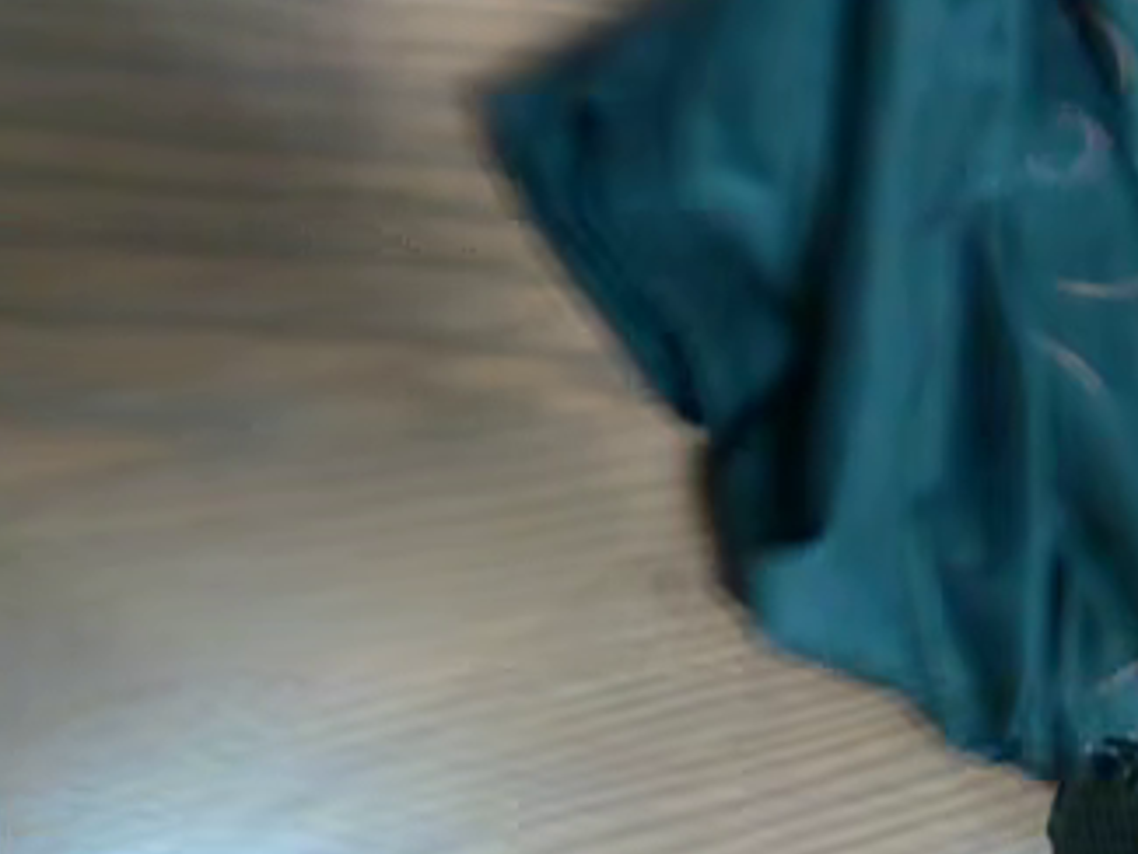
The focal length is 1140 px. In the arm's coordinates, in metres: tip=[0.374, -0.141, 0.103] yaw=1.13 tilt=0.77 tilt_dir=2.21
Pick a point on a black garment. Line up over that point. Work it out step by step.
Black garment: pixel (1122, 295)
Where the gripper would land: (253, 719)
Error right in the picture ≈ 0.206 m
Error up in the picture ≈ 0.100 m
Picture right, in the arm's axes = (cos(yaw), sin(yaw)) = (cos(1.13), sin(1.13)) = (0.427, 0.904)
Picture up, in the arm's axes = (-sin(yaw), cos(yaw)) = (-0.904, 0.427)
Move = error right * picture right + error up * picture up = 0.206 * (0.427, 0.904) + 0.100 * (-0.904, 0.427) = (-0.002, 0.229) m
New position = tip + move = (0.374, -0.141) + (-0.002, 0.229) = (0.372, 0.088) m
Distance to move = sqrt((-0.002)^2 + 0.229^2) = 0.229 m
Already lined up (within 0.02 m)? 0.229 >= 0.02, so no
